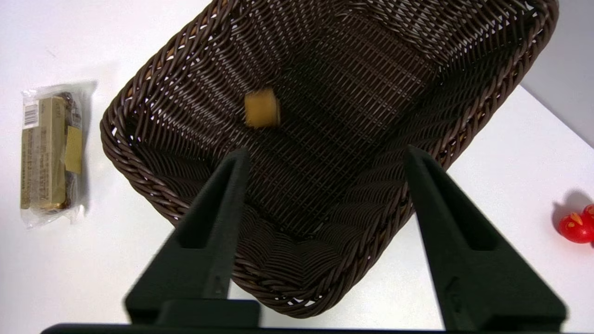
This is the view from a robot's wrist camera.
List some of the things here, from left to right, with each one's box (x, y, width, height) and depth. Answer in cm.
- brown wicker basket: [101, 0, 457, 318], 33.3 cm
- small orange block: [245, 88, 35, 40], 29.8 cm

